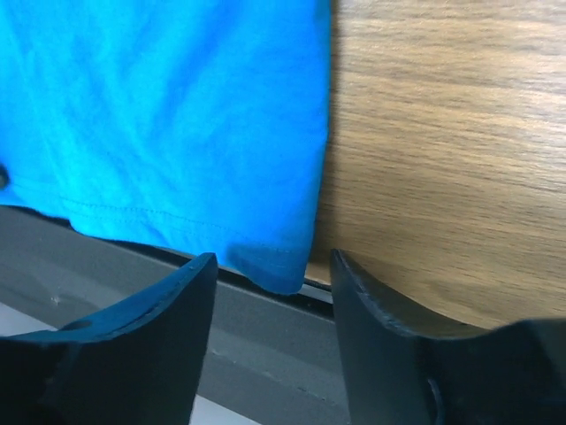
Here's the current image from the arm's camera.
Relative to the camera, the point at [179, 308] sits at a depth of 98 millimetres.
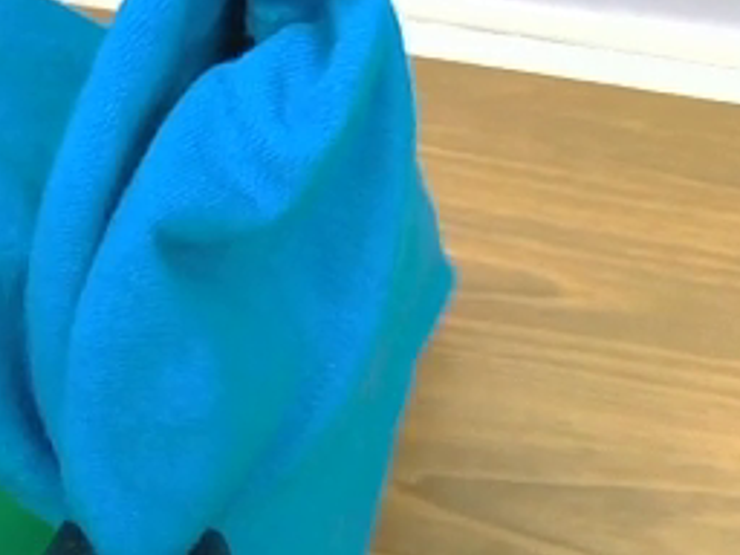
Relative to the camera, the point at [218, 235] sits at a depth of 124 millimetres.
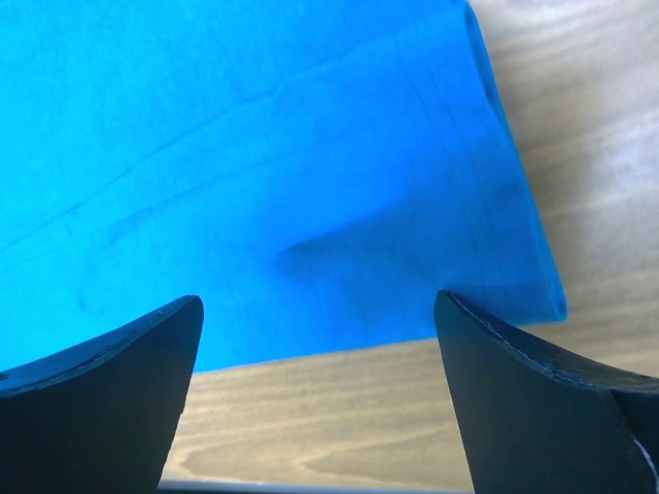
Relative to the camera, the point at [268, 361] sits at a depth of 202 millimetres.
